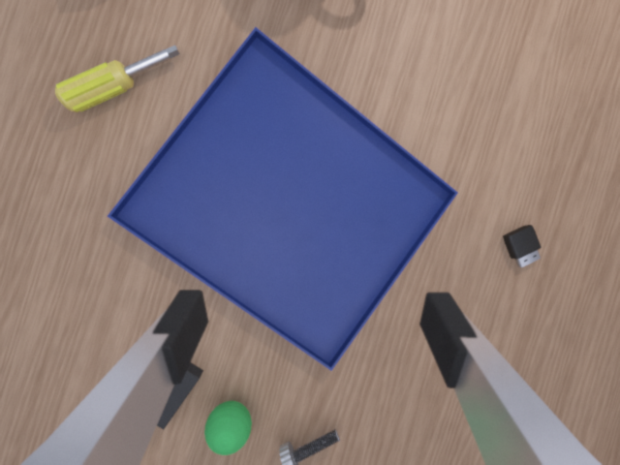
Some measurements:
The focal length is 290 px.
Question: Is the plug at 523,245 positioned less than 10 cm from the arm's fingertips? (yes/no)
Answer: no

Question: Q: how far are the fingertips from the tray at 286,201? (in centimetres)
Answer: It's 21 cm.

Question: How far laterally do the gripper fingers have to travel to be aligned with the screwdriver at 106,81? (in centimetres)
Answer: Roughly 18 cm left.

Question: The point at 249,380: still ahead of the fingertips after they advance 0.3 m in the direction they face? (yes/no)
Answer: no

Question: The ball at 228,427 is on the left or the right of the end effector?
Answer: Left, as far as I can tell.

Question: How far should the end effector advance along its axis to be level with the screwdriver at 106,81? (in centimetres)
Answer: About 21 cm, forward only.

